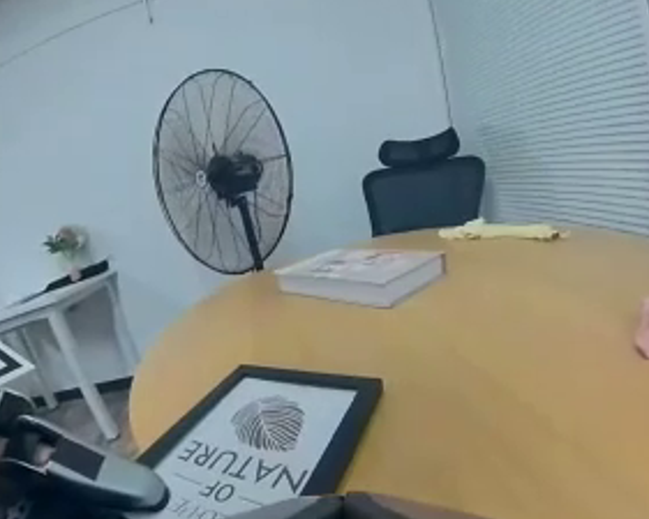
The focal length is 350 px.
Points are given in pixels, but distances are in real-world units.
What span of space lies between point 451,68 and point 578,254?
1.282m

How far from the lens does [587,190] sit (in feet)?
2.753

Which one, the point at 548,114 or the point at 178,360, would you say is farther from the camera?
the point at 548,114

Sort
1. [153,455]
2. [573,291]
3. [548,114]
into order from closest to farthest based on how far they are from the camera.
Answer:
[153,455]
[573,291]
[548,114]

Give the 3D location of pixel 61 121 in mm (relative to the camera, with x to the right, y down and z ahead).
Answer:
(-1466, -817, 1711)

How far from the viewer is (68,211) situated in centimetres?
180.1

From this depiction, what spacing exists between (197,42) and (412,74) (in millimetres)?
1104

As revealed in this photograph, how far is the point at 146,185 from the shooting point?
1.814m

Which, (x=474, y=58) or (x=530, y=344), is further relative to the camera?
(x=474, y=58)

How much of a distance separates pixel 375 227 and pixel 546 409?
4.381 feet

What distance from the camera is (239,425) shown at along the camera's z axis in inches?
10.40

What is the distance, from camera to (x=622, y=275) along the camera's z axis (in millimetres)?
422

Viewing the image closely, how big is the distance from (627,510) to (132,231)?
2.146 meters

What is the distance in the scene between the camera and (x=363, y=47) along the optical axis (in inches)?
65.85

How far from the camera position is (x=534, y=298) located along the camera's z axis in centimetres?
40.8

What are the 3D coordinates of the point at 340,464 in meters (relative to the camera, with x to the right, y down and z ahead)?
(0.009, 0.134, 0.204)

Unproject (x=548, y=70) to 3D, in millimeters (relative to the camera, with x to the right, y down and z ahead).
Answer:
(655, -598, 899)

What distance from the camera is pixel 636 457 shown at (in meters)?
0.148

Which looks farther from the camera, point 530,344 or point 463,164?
point 463,164

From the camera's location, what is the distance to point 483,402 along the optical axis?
243 millimetres

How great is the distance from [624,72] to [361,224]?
52.80 inches

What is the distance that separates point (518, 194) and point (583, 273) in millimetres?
830

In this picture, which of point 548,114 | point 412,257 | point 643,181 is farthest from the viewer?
point 548,114
